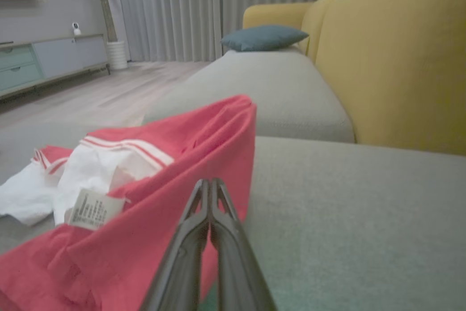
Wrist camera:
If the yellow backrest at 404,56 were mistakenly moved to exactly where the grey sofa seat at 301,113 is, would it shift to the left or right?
left

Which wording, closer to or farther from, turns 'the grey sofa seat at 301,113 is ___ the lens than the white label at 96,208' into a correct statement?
farther from

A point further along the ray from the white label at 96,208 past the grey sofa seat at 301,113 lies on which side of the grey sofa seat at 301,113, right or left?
right

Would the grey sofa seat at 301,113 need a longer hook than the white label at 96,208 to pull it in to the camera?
yes

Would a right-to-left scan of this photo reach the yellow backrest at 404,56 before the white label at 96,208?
yes

